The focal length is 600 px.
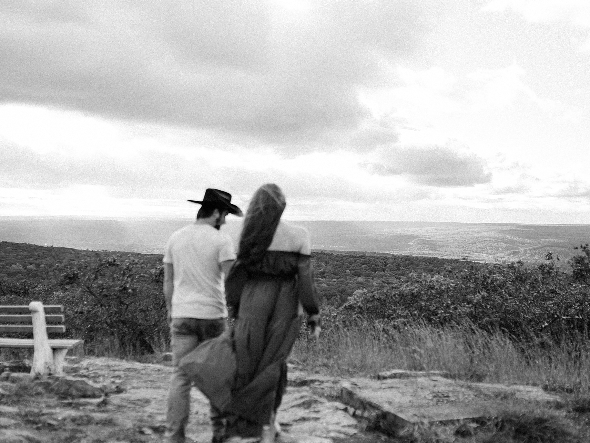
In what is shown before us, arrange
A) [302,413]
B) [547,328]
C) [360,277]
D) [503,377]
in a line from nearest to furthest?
[302,413], [503,377], [547,328], [360,277]

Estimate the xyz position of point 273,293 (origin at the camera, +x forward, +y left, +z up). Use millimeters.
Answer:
(4264, 152, -512)

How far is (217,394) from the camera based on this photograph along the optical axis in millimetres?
4210

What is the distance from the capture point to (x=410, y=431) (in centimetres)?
484

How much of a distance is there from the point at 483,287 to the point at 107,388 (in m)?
8.60

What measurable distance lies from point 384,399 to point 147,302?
7.61m

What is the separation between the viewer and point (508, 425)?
4990mm

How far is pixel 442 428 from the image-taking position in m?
4.86

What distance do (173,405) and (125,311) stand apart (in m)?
8.20

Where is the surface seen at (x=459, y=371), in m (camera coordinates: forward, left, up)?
(7.08, -1.93, -1.77)

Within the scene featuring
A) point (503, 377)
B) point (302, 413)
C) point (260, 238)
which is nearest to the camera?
point (260, 238)

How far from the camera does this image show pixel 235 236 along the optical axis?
433 cm

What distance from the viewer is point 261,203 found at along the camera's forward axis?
4.17 meters

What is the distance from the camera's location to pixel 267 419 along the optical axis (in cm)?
424

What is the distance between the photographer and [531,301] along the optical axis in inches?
451

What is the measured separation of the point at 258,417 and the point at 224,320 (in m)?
0.80

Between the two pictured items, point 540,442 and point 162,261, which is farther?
point 162,261

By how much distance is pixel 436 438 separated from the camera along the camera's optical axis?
4677 millimetres

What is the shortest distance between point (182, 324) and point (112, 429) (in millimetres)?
1366

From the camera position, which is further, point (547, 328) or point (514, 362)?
point (547, 328)

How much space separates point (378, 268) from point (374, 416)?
73.1 feet

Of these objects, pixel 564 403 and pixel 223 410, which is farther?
pixel 564 403

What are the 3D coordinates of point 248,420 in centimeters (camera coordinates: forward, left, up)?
(423, 33, -140)
